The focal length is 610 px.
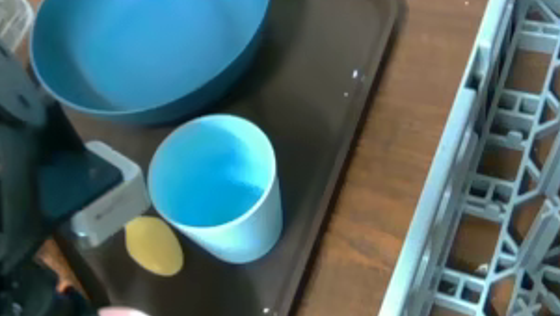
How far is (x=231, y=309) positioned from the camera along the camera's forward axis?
1.285 feet

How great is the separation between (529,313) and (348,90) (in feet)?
0.701

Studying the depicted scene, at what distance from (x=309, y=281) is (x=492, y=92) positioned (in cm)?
16.9

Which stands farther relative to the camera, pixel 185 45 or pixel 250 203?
pixel 185 45

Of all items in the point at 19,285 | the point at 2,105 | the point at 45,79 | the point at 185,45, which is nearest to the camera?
the point at 2,105

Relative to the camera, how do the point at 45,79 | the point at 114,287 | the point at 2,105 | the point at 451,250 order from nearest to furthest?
the point at 2,105
the point at 451,250
the point at 114,287
the point at 45,79

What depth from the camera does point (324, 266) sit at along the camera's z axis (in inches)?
15.64

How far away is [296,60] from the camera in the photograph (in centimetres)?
48.5

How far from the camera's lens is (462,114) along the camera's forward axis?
0.322 meters

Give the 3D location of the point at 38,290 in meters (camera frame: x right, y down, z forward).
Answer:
(-0.102, 0.056, 0.243)

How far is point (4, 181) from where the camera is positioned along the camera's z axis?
19.8 cm

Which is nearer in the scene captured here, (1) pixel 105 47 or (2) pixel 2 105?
(2) pixel 2 105

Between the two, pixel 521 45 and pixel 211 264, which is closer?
pixel 211 264

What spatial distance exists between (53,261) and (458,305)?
0.276 meters

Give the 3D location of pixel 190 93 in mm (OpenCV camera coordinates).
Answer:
(-65, -45, 435)

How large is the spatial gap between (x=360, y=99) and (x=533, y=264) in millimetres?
167

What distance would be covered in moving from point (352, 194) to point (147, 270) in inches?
6.01

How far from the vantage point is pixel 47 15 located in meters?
0.502

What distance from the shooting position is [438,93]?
44.8cm

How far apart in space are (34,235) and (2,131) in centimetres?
4.6

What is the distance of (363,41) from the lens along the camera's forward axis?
0.481m

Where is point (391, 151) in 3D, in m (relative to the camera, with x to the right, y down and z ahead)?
(0.076, -0.003, 0.431)

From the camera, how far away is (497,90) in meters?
0.417
